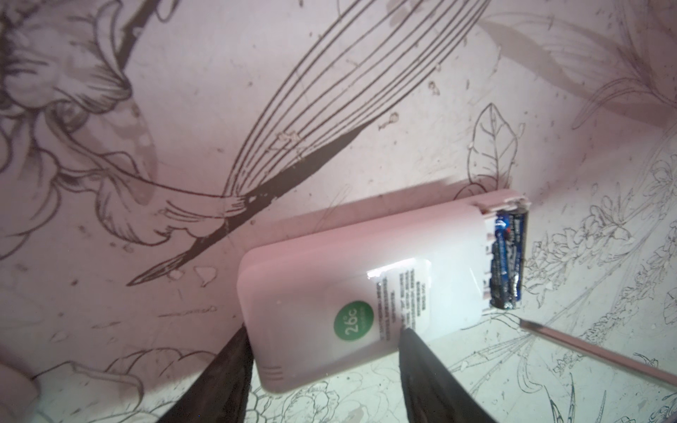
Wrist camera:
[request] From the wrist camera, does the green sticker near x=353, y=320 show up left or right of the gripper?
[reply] Right.
